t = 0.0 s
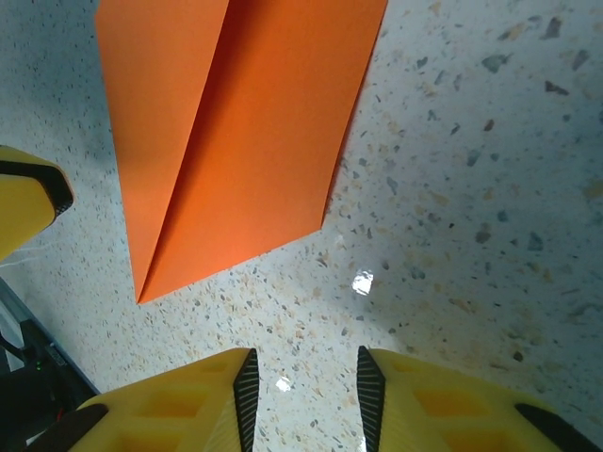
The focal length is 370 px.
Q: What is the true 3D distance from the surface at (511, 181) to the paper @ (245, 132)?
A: 7.6 cm
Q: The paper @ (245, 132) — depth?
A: 11.6 cm
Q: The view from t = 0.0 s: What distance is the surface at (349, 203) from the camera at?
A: 10.0 cm
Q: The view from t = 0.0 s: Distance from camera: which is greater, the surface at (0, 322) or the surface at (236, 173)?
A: the surface at (0, 322)
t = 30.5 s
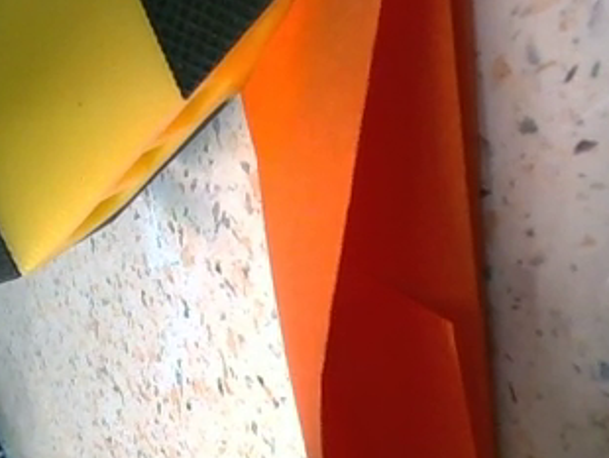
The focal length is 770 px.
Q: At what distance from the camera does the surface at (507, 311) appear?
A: 7.4 cm
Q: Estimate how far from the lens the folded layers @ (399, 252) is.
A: 8.1 cm
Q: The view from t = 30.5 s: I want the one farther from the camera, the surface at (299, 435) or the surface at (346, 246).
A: the surface at (299, 435)
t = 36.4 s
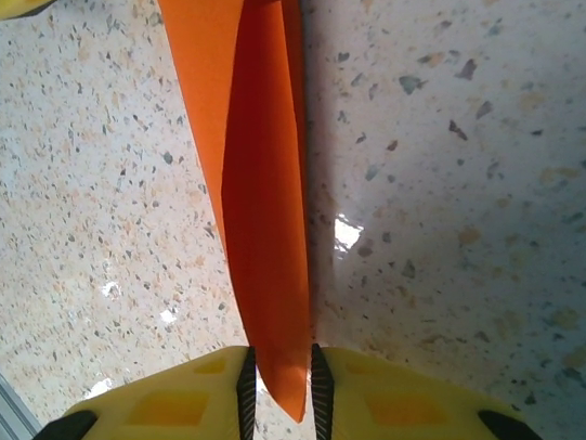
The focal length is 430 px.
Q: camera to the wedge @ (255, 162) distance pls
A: 9.3 cm
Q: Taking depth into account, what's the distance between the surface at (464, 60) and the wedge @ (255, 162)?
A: 4.5 cm
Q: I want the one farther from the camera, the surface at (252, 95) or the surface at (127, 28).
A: the surface at (127, 28)
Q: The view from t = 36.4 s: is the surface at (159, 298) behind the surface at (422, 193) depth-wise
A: yep
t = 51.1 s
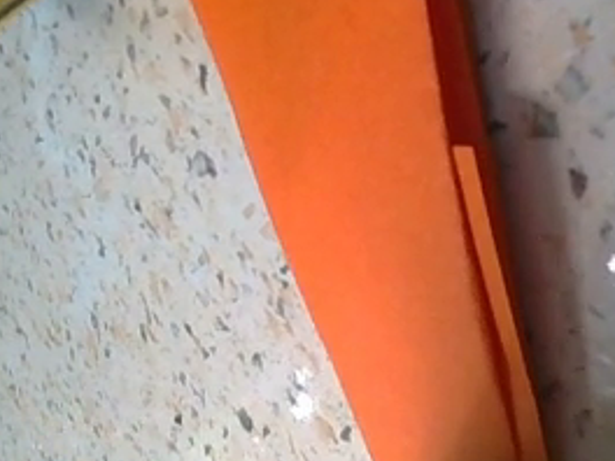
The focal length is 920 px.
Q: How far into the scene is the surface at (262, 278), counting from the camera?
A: 11.8 cm
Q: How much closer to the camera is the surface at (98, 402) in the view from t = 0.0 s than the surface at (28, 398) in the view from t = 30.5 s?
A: 25.4 cm
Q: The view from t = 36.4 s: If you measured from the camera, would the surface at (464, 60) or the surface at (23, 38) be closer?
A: the surface at (464, 60)
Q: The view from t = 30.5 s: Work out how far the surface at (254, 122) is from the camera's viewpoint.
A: 10.2 cm
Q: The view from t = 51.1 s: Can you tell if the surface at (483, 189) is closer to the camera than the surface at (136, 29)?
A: yep
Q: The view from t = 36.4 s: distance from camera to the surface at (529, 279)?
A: 7.5 cm
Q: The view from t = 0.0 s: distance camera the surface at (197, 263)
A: 15.4 cm
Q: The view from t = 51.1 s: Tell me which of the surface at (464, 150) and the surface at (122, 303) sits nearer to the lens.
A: the surface at (464, 150)
